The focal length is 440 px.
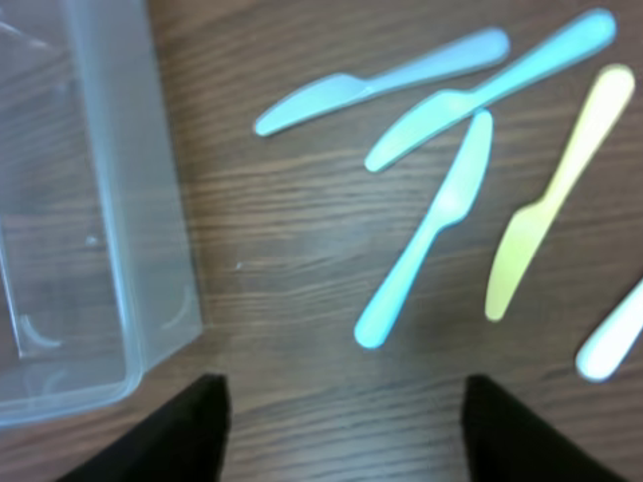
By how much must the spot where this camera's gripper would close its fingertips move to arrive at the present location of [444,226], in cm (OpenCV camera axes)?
(7.7, -4.4, 18.8)

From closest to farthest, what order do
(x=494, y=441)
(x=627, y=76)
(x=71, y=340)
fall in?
(x=494, y=441) → (x=627, y=76) → (x=71, y=340)

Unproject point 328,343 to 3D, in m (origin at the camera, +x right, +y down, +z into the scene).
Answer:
(0.005, 0.072, 0.305)

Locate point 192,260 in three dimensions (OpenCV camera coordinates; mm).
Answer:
(-95, 14, 323)

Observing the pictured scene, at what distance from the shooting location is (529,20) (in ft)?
0.887

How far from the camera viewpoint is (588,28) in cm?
25.9

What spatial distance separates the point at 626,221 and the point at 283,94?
9.41 inches

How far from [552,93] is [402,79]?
3.76 inches

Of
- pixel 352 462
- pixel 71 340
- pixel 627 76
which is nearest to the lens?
pixel 627 76

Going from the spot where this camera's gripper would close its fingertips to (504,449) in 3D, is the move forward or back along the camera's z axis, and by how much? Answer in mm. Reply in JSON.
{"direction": "back", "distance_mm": 24}

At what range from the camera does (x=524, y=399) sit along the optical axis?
10.97 inches

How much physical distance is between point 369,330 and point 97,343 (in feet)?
0.695

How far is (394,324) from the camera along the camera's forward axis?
0.965 feet

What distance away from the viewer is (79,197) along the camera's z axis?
0.341 meters

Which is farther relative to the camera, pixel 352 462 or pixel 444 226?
pixel 352 462

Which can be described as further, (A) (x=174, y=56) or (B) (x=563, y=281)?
(A) (x=174, y=56)

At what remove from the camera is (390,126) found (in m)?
0.291

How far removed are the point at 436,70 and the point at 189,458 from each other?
10.67 inches

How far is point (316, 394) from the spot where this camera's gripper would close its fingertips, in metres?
0.225

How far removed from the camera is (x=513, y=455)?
0.066 m

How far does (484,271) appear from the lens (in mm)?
281

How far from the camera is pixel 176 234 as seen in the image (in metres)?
0.302

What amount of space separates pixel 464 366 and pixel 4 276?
362mm

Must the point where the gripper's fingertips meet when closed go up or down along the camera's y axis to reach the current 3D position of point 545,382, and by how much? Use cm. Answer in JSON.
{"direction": "down", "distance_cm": 5.7}

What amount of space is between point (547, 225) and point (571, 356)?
0.086 meters

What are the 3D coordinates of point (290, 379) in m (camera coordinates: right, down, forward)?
(-0.022, 0.099, 0.311)
